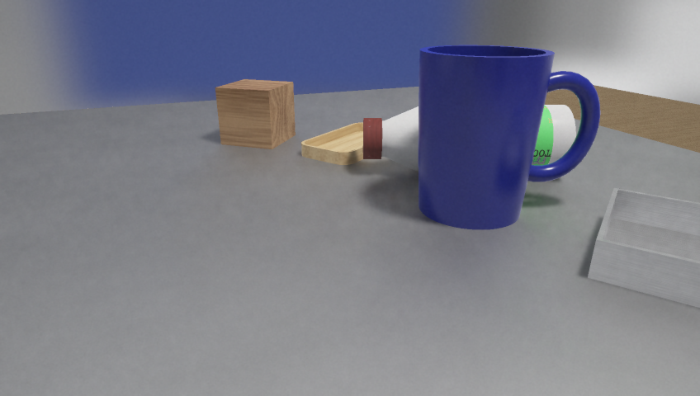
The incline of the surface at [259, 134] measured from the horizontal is 90 degrees.
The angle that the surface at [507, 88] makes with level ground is 88 degrees.
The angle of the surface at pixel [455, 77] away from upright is 2 degrees.
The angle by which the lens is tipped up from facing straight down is 68 degrees.
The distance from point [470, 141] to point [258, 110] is 21.1 cm.
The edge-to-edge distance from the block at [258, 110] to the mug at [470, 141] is 15.3 cm.
